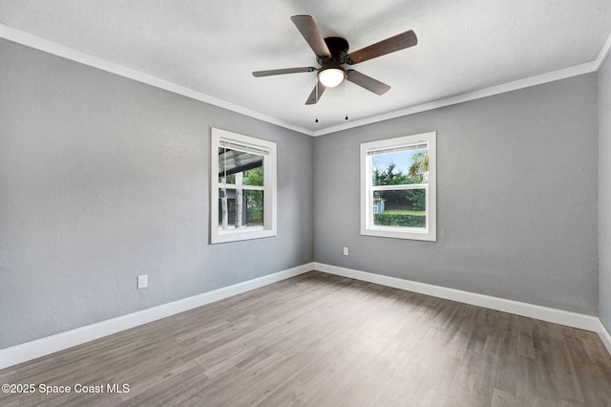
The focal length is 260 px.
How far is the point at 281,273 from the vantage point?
4.04m

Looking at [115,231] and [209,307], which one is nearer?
[115,231]

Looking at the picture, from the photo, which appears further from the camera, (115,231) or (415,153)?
(415,153)

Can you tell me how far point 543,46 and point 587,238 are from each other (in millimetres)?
1825

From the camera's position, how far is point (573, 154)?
8.27 feet

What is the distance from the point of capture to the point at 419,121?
3.49 metres

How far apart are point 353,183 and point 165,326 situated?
313 centimetres

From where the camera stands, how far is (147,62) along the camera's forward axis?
8.01 feet

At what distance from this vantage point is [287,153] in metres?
4.22

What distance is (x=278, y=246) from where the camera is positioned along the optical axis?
404cm

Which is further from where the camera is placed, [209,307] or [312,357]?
[209,307]

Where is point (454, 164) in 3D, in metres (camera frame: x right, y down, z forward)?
(1.88, -0.49, 3.21)

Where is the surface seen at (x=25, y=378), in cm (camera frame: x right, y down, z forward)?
(-194, 121, 177)

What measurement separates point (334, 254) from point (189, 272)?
2359mm

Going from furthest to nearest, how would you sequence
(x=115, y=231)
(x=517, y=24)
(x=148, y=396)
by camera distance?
(x=115, y=231), (x=517, y=24), (x=148, y=396)

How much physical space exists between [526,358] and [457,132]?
242cm

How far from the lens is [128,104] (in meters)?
2.54

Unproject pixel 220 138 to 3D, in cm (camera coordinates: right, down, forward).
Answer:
(-109, -84, 327)

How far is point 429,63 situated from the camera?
2445 mm

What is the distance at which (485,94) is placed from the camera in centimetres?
297

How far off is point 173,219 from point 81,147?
1.03m

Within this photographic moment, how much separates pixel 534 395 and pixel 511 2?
2551mm

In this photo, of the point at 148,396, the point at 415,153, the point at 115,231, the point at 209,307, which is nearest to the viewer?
the point at 148,396
